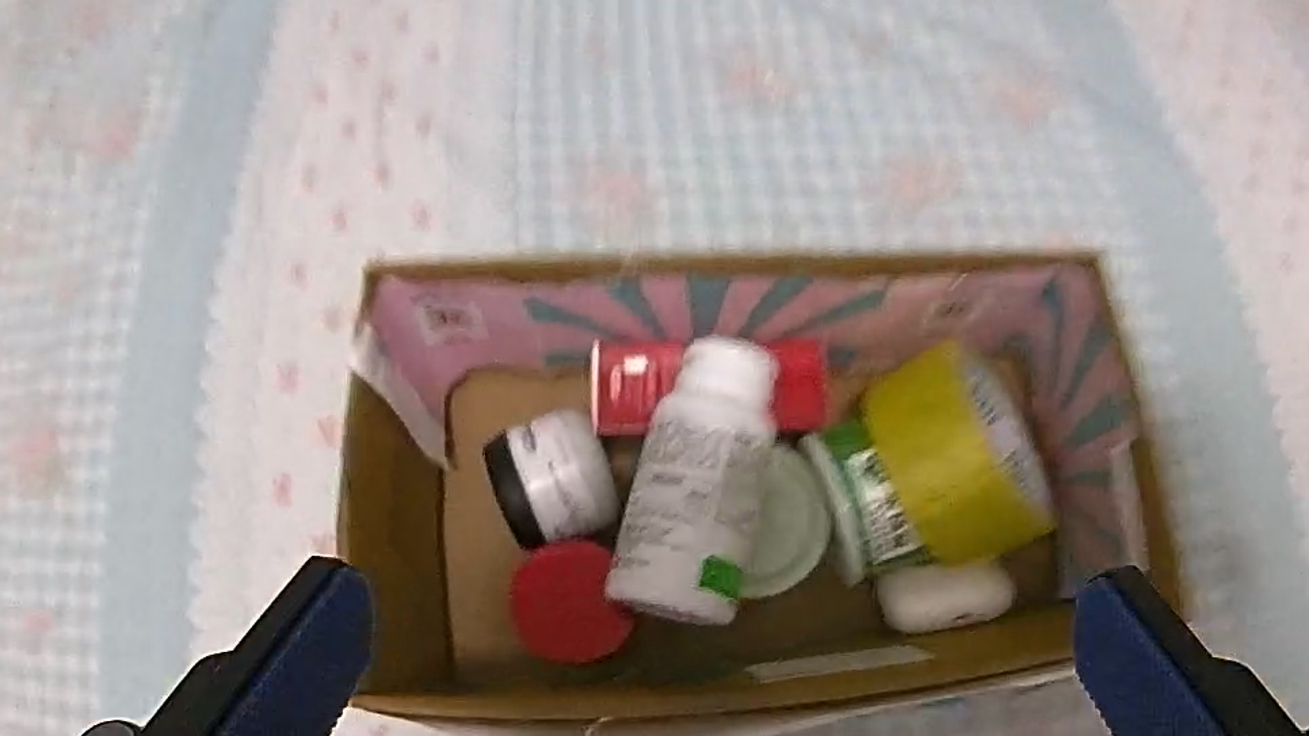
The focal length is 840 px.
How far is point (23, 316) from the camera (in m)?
0.37
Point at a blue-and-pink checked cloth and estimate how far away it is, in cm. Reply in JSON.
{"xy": [50, 317], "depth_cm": 36.7}
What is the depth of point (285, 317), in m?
0.38
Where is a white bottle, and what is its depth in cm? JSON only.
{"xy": [694, 500], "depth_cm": 29.0}
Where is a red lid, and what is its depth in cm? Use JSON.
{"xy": [568, 605], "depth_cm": 31.3}
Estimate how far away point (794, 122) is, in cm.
45.2
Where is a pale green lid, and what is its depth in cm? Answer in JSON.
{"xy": [782, 541], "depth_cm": 32.9}
